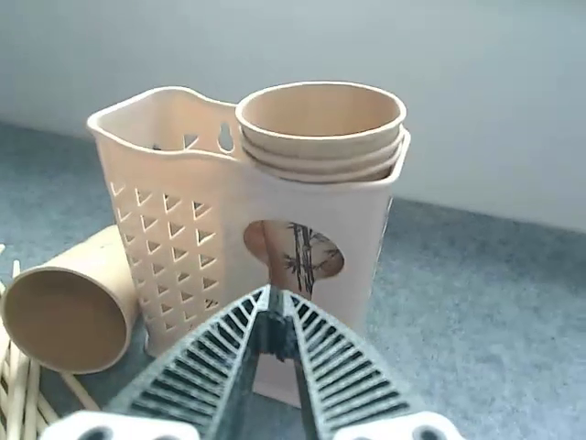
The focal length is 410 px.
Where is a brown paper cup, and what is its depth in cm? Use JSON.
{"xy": [70, 309], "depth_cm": 28.2}
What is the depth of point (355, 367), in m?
0.095
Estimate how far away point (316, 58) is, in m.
0.427
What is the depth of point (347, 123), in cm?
21.9
